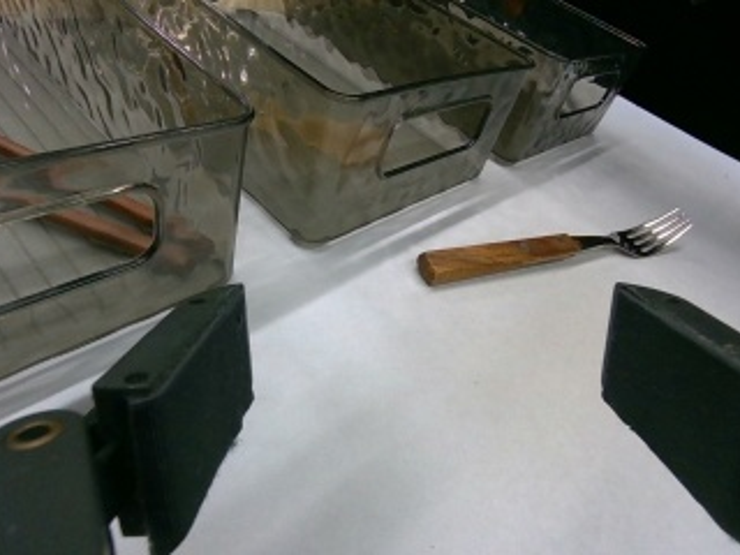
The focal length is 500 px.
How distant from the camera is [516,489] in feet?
0.569

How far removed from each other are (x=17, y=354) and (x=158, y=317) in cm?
4.4

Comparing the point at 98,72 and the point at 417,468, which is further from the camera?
the point at 98,72

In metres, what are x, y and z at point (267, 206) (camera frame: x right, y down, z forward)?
(-0.049, -0.034, 0.241)

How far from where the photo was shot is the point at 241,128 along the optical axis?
156 mm

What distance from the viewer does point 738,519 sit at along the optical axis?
70mm

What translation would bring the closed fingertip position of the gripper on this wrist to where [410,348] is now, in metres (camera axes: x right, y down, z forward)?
(0.003, 0.022, 0.095)

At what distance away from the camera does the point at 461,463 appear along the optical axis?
176 millimetres

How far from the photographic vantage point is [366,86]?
1.214 ft

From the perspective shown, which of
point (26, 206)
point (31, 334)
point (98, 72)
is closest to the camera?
point (26, 206)

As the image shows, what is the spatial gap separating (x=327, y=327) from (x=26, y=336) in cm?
10.0

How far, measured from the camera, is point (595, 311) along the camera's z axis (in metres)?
0.256

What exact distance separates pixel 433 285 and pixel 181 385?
0.179m

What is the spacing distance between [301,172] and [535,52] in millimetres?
182

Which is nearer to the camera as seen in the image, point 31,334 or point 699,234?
point 31,334

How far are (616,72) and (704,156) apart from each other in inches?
6.97

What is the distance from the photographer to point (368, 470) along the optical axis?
166mm

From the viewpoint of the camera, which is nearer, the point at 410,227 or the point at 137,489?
the point at 137,489

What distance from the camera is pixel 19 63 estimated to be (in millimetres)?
283

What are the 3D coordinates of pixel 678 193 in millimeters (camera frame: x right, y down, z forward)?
(248, -68, 392)

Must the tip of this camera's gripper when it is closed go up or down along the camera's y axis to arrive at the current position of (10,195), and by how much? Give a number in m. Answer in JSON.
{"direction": "up", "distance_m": 0.027}

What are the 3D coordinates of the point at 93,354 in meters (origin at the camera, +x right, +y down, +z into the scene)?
(-0.093, 0.026, 0.172)

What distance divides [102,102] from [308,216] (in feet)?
0.377

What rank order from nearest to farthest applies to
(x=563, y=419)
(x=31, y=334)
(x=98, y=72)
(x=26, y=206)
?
(x=26, y=206), (x=31, y=334), (x=563, y=419), (x=98, y=72)

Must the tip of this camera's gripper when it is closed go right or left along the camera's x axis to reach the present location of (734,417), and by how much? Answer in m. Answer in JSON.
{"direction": "right", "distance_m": 0.038}

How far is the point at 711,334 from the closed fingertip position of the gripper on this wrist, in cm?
5.4

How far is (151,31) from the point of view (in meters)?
0.186
